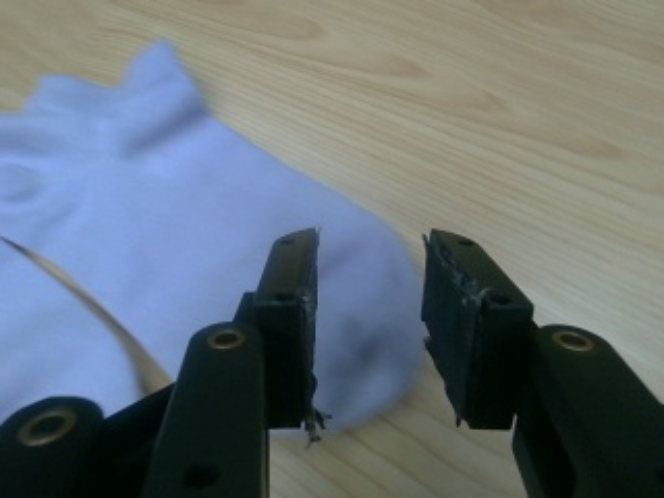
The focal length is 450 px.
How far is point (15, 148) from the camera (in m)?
0.182
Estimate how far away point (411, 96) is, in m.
0.188
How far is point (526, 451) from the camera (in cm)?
6.8
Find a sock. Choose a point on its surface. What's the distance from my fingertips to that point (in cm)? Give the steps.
Where the fingertips would meet: at (362, 283), depth ~ 11.2 cm
Sock: at (119, 183), depth ~ 17.5 cm
Ahead = object depth - fingertip depth = 17.5 - 11.2 = 6.3 cm
Right of the fingertips ~ -9.0 cm
Down from the fingertips ~ -3.4 cm
Distance = sqrt(ahead**2 + right**2 + down**2) = sqrt(6.3**2 + (-9.0)**2 + (-3.4)**2) = 11.5 cm
